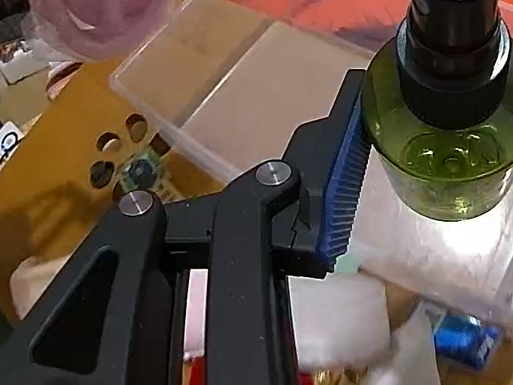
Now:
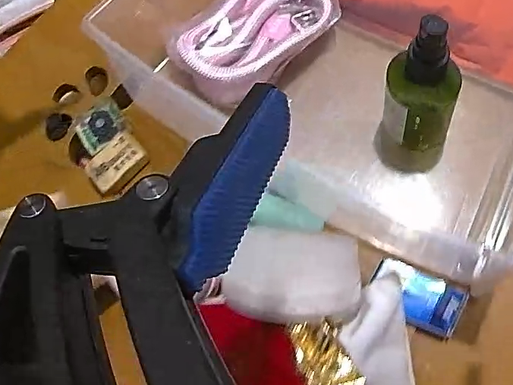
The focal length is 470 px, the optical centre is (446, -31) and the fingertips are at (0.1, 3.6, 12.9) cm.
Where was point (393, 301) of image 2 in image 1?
[423, 345]
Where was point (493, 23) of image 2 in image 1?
out of view
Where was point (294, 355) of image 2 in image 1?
out of view
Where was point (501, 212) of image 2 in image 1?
out of view
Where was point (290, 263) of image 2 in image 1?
[320, 309]
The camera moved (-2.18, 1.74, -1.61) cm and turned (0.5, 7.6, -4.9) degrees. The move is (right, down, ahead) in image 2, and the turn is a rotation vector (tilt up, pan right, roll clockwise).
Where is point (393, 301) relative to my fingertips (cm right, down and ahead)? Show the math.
Match in image 1: (423, 345)
Lens distortion: noticeable, but triangulation still works here
Corrected for the turn = (423, 345) rotated by (-0.5, -7.6, 4.9) degrees = (326, 353)
Shift in x = 326 - 393 = -67 px
Pixels from centre = 326 - 446 = -120 px
Depth = (focal length · move right - pixels from centre · move ahead) / shift = (470 · (-2.18) - (-120) · (-1.61)) / (-67) = (-1024.6 - 193.2) / (-67) = -1217.8 / (-67) = 18.2 cm
Right of the camera ≈ -2.5 cm
Down from the camera ≈ 15.9 cm
From the fingertips = (right, down, depth) - fingertips = (-2.5, 15.9, 18.2) - (0.1, 3.6, 12.9) = (-2.6, 12.3, 5.3) cm
Between the fingers? no
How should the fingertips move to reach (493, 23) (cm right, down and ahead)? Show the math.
Match in image 1: out of view, so can't triangulate
Depth ≈ 29.9 cm
Right of the camera = (x - centre x) · depth / focal length = (493 - 446) · 29.9 / 470 = 3.0 cm
Down from the camera = (y - centre y) · depth / focal length = (23 - (-31)) · 29.9 / 470 = 3.4 cm
From the fingertips = (right, down, depth) - fingertips = (3.0, 3.4, 29.9) - (0.1, 3.6, 12.9) = (2.9, -0.2, 17.0) cm
Between the fingers? no
